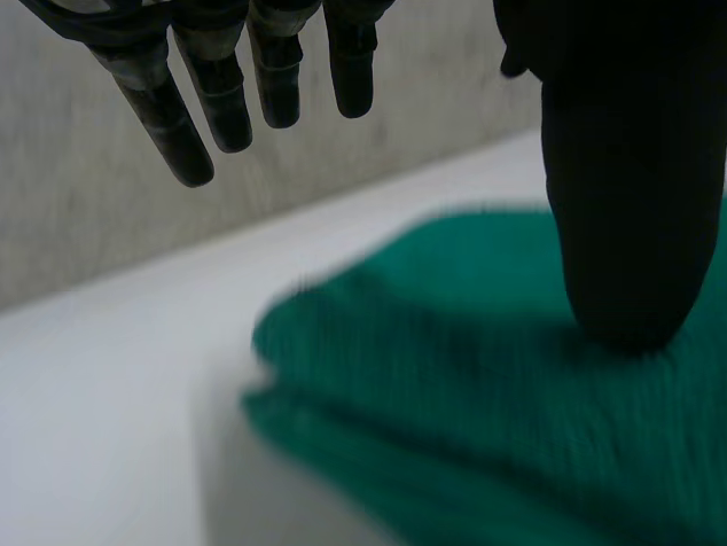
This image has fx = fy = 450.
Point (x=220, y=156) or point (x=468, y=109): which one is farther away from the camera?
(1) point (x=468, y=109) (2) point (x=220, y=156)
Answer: 1
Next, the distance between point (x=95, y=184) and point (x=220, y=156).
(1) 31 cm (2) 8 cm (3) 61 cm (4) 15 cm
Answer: 4
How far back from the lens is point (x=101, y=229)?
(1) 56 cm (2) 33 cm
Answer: 1
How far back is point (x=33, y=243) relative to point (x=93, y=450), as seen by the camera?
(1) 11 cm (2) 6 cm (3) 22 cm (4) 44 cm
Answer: 3
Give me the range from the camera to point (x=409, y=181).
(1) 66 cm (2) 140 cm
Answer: 1
